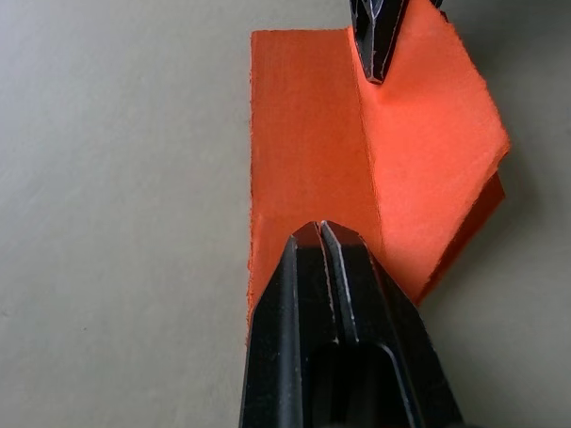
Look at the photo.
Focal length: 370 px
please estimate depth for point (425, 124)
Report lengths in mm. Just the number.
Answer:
103
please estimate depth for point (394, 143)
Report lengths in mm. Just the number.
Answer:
109
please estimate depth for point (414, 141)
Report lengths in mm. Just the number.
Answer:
104
